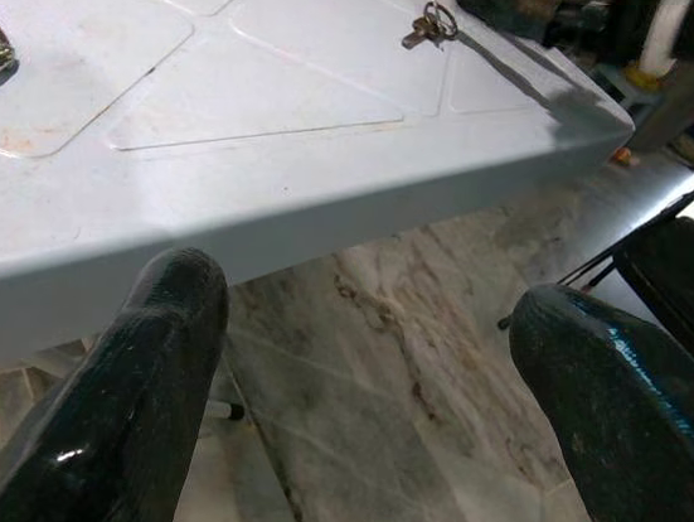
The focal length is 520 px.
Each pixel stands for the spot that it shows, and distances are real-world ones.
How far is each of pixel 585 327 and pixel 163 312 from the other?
6.4 cm

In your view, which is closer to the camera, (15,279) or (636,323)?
(636,323)

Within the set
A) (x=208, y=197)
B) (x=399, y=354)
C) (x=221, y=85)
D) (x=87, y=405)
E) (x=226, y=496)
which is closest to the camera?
(x=87, y=405)

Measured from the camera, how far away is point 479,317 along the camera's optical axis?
1228 mm

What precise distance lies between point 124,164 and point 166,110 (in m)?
0.034

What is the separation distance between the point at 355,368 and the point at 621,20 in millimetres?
790

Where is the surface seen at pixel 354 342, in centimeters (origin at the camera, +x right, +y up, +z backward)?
(1.1, -16.4, -102.2)

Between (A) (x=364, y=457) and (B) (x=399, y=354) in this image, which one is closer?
(A) (x=364, y=457)

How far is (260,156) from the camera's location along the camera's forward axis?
17.9 centimetres

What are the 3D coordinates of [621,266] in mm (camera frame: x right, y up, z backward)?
(572, -12, -1070)

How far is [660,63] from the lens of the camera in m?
0.277

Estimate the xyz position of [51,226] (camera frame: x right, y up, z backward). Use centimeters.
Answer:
(-7.7, 0.9, -12.9)

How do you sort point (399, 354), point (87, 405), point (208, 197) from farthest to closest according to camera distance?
point (399, 354) → point (208, 197) → point (87, 405)

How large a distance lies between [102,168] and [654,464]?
0.149 metres

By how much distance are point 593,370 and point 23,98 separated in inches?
6.71

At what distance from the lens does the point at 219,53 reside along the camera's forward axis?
0.212m

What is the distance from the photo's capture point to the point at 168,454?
0.069 meters

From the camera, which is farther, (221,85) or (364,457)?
(364,457)

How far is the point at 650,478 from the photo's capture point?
64mm

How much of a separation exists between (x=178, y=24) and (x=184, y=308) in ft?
0.588

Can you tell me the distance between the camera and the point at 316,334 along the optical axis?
99.0 centimetres

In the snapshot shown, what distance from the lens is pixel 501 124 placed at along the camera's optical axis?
0.274 m

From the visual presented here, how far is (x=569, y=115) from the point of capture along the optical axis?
1.042 ft
